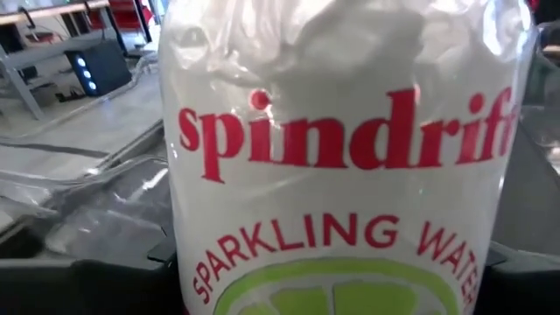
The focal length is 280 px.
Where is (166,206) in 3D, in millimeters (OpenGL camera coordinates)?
(-126, -50, -308)

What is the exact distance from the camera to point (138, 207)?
0.309 m

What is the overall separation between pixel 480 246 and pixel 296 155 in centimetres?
4.4

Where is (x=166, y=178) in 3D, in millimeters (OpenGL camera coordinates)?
(-144, -22, -352)

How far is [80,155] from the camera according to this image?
2.059 meters

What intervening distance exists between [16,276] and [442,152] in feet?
0.211

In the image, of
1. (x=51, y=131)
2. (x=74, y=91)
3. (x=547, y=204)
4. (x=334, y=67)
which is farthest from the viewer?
(x=74, y=91)

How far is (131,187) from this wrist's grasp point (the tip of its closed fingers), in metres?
0.300

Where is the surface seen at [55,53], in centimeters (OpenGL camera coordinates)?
(-215.7, 100.8, -266.1)

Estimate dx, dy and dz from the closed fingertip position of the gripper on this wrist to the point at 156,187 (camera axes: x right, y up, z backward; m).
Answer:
(-0.161, -0.014, -0.226)

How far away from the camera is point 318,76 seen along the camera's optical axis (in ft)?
0.150

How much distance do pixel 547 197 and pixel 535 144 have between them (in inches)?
4.16

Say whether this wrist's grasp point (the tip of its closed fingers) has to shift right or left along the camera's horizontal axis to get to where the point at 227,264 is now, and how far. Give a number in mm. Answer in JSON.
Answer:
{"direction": "left", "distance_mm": 21}

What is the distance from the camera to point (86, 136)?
232.5cm

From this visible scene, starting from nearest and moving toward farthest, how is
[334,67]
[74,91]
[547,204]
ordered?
1. [334,67]
2. [547,204]
3. [74,91]

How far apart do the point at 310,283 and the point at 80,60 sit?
3429 mm

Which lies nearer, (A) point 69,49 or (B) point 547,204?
(B) point 547,204

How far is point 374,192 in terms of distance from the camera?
0.162 feet

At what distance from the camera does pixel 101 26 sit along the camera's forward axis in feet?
9.994

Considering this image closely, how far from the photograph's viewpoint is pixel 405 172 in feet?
0.160

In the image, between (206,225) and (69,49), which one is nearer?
(206,225)

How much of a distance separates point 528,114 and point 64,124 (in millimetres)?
3226

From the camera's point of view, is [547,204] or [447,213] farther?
[547,204]

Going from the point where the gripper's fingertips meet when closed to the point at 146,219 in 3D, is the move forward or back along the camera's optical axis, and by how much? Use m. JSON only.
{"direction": "forward", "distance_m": 0.184}

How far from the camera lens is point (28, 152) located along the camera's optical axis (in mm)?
2178

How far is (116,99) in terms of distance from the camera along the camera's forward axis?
9.976ft

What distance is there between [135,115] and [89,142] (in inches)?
20.25
